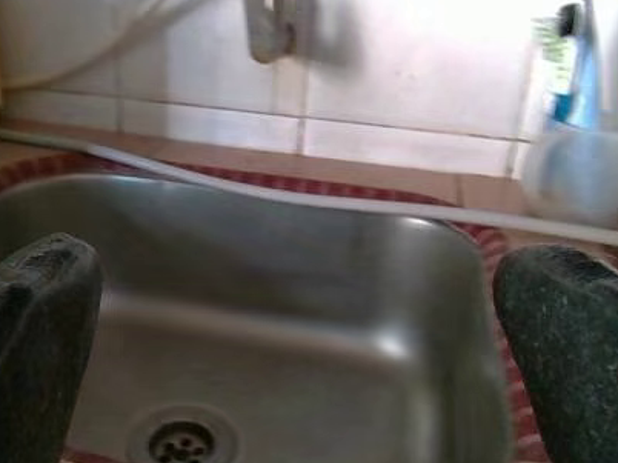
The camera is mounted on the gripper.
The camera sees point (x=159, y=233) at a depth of 22.0 in.
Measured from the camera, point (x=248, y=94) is 23.2 in away.
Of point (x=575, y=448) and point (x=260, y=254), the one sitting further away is point (x=260, y=254).
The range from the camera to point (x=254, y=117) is 23.5 in.
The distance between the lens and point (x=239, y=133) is 23.8 in.
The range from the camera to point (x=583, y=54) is 16.7 in.
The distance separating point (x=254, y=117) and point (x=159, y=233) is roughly 5.7 in.
